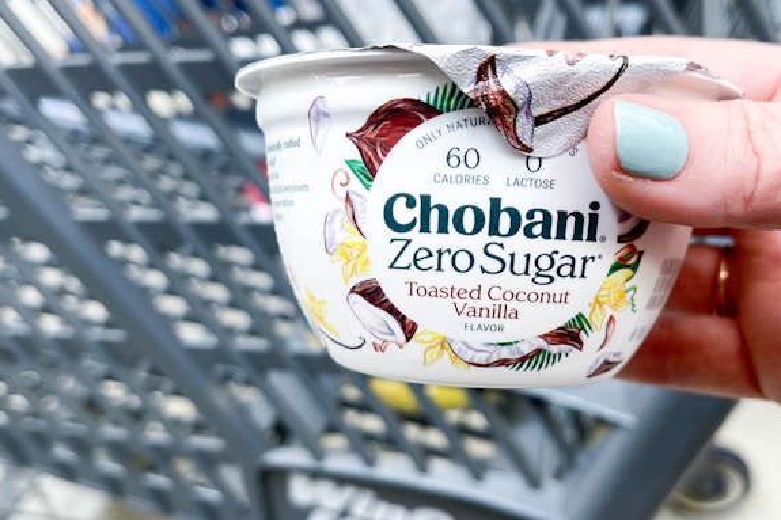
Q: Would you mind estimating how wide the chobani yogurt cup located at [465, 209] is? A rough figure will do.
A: 9 cm.
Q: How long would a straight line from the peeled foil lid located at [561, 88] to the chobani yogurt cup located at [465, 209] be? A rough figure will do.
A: 3 cm.
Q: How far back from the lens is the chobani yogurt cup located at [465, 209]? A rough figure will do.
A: 18 cm.
